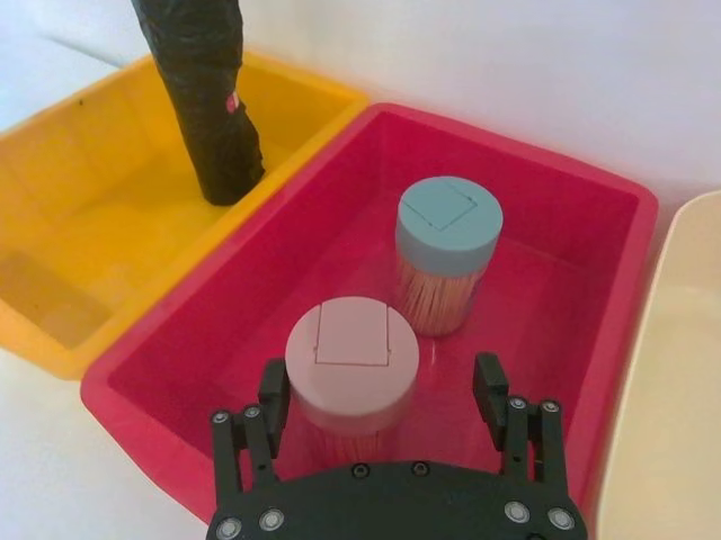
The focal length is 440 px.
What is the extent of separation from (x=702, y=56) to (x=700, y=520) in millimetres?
235

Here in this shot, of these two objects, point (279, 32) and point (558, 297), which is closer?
point (558, 297)

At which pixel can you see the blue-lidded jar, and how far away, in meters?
(446, 253), 0.213 meters

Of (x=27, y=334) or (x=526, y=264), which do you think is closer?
(x=27, y=334)

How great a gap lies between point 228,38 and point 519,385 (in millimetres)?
263

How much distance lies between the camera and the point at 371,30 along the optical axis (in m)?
0.324

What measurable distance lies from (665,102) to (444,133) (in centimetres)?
12.9

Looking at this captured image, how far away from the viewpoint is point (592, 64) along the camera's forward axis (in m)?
0.260

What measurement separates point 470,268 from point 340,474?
136mm

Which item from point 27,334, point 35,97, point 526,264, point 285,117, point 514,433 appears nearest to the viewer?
point 514,433

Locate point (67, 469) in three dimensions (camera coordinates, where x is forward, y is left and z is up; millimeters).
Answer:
(233, 157, -106)

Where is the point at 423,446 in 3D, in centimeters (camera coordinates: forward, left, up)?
(24.3, -3.3, -9.7)

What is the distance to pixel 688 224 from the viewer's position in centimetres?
25.3

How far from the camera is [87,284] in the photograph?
0.309 metres

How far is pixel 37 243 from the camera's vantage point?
0.327 metres

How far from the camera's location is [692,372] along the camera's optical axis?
0.253 m

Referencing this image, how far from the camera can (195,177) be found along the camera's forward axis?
37.0 cm

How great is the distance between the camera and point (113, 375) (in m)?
0.192

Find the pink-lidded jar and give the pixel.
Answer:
(352, 366)
